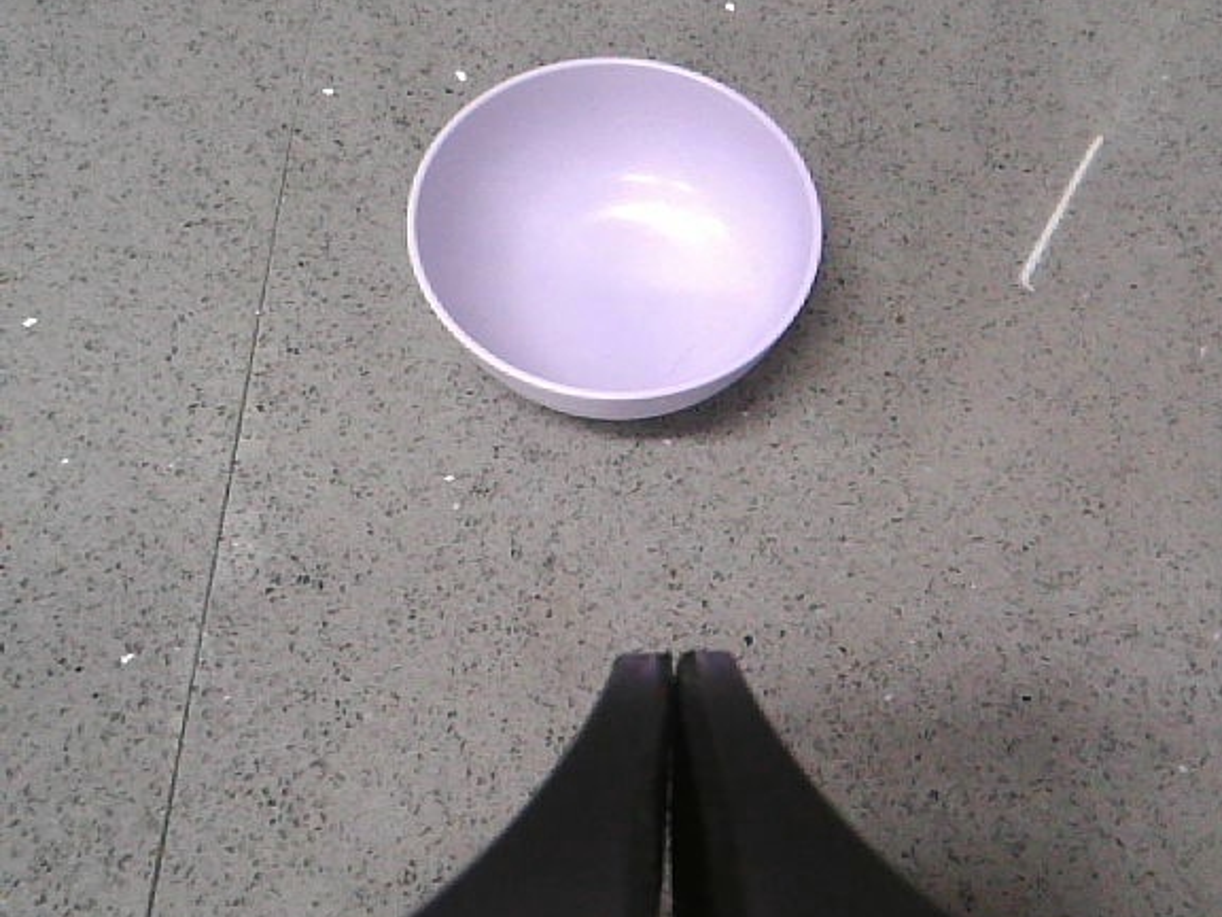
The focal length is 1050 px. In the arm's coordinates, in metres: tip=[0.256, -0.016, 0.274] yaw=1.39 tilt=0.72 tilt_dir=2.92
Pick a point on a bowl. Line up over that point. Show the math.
Bowl: at (616, 215)
Where the gripper would land: (637, 806)
Error right in the picture ≈ -0.013 m
Error up in the picture ≈ 0.208 m
Picture right, in the arm's axes = (cos(yaw), sin(yaw)) = (cos(1.39), sin(1.39)) = (0.180, 0.984)
Picture up, in the arm's axes = (-sin(yaw), cos(yaw)) = (-0.984, 0.180)
Move = error right × picture right + error up × picture up = -0.013 × (0.180, 0.984) + 0.208 × (-0.984, 0.180) = (-0.207, 0.025) m
New position = tip + move = (0.256, -0.016) + (-0.207, 0.025) = (0.049, 0.009) m
Length of the move = √((-0.207)² + 0.025²) = 0.209 m
Lined up to begin with (within 0.02 m)? 0.209 ≥ 0.02, so no
